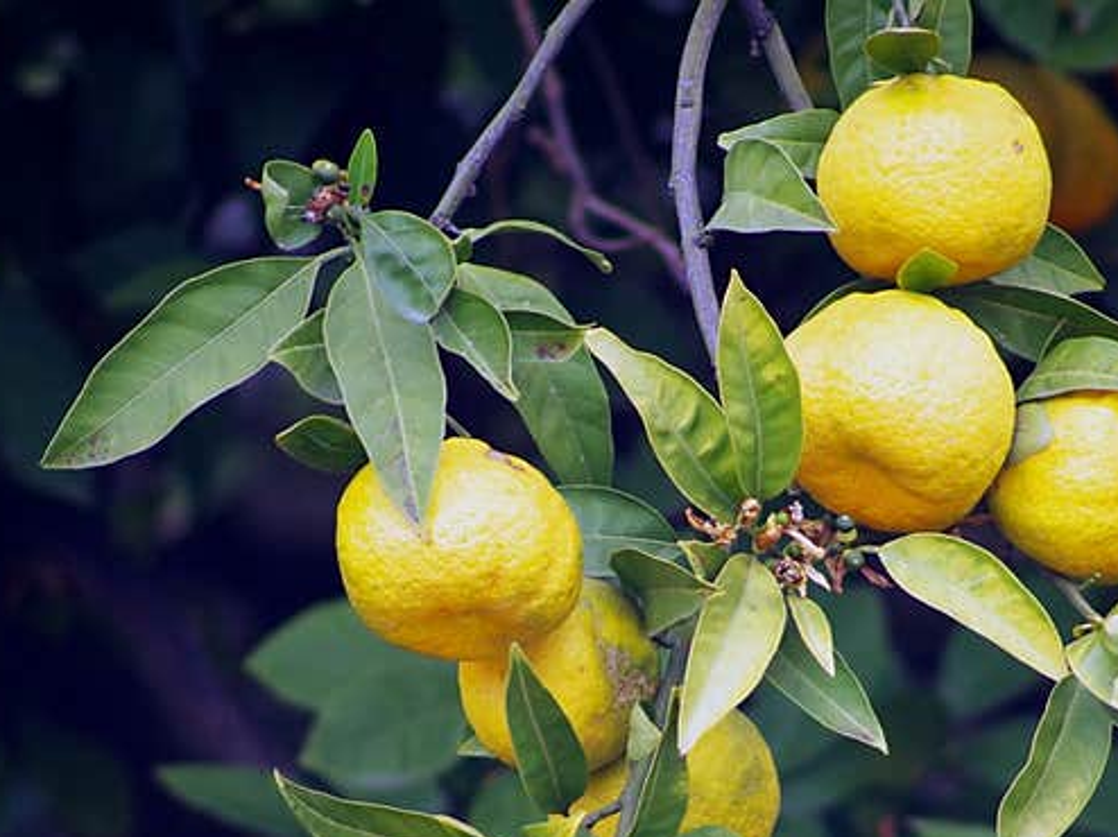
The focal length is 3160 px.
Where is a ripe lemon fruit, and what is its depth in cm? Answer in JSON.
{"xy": [460, 555], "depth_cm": 76.1}
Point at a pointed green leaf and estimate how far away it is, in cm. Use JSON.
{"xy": [182, 358], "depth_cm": 78.8}
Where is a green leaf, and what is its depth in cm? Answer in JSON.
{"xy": [1069, 320], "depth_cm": 81.6}
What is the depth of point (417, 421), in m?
0.759
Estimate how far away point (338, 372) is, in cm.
76.3
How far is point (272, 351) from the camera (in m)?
0.776
